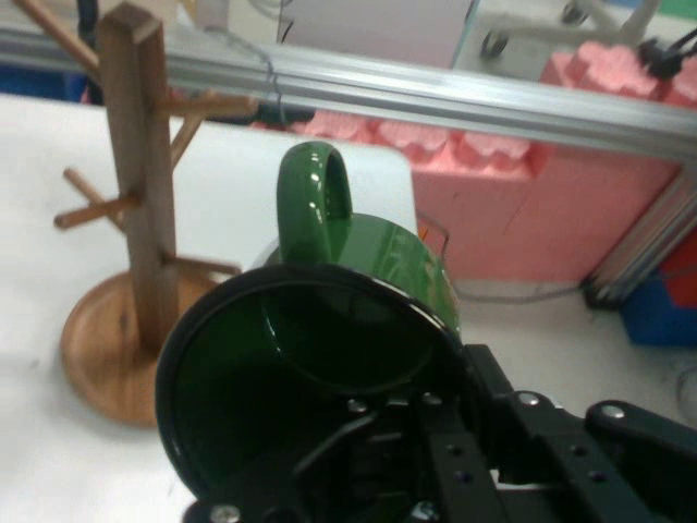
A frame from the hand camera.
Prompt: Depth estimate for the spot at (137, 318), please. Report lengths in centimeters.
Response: approx. 50.1 centimeters

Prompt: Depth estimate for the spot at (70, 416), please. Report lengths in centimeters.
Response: approx. 51.0 centimeters

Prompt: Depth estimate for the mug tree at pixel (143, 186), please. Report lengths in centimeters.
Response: approx. 37.1 centimeters

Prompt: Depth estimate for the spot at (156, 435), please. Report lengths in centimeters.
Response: approx. 51.7 centimeters

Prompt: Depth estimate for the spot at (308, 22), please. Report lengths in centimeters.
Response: approx. 108.8 centimeters

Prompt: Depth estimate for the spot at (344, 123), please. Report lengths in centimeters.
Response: approx. 111.3 centimeters

